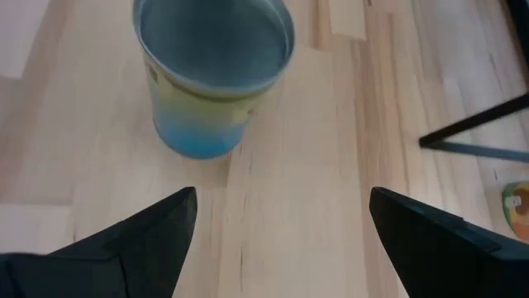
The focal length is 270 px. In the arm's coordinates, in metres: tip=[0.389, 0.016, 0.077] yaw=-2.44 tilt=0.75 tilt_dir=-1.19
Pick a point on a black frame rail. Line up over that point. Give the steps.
Black frame rail: pixel (432, 141)
Where the gripper would land: (242, 218)
Gap right in the image: about 0.171 m
Gap up in the image: about 0.071 m
Image right, in the arm's axes = (cos(yaw), sin(yaw)) = (cos(-2.44), sin(-2.44)) = (-0.764, -0.645)
Image up, in the arm's axes = (-sin(yaw), cos(yaw)) = (0.645, -0.764)
Move = gap right * image right + gap up * image up = 0.171 * (-0.764, -0.645) + 0.071 * (0.645, -0.764) = (-0.085, -0.165) m
New position = tip + move = (0.389, 0.016) + (-0.085, -0.165) = (0.304, -0.149) m
Length of the move = sqrt((-0.085)^2 + (-0.165)^2) = 0.186 m
Lined up before moving (within 0.02 m)? 0.186 >= 0.02, so no
